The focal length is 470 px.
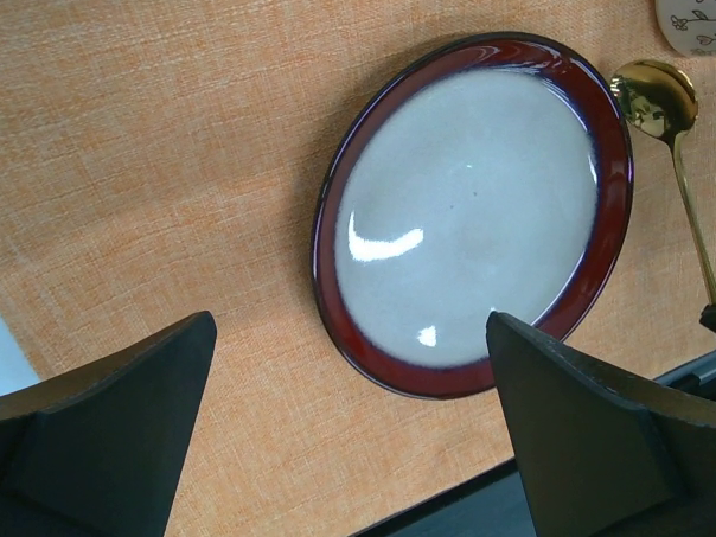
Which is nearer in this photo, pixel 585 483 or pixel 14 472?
pixel 14 472

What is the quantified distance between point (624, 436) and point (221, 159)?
0.18 metres

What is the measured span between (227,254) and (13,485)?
163 mm

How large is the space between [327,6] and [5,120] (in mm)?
133

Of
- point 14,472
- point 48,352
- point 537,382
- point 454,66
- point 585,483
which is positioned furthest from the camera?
point 454,66

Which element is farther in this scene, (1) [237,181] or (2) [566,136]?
(2) [566,136]

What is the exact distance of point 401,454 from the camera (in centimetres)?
30.1

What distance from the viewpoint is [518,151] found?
0.25 metres

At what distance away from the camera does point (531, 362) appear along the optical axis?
11.3 centimetres

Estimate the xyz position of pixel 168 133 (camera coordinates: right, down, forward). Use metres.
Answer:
(-0.079, -0.056, 0.192)

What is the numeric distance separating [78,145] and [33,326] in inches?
3.07

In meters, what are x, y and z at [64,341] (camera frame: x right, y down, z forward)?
(-0.127, 0.032, 0.199)

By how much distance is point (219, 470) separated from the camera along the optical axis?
10.15 inches

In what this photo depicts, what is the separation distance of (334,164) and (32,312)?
0.461 ft

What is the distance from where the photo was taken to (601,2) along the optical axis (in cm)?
25.0

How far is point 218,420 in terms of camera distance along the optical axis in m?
0.25

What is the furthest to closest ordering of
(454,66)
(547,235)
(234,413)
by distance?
1. (547,235)
2. (234,413)
3. (454,66)

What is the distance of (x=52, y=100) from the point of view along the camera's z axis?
16.8cm

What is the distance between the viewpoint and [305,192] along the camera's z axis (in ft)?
0.74

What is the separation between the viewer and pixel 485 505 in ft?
1.23

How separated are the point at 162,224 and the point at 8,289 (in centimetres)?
6.4

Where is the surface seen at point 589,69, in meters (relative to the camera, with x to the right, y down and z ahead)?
(0.118, -0.102, 0.236)

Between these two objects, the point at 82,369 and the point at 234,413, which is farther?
the point at 234,413
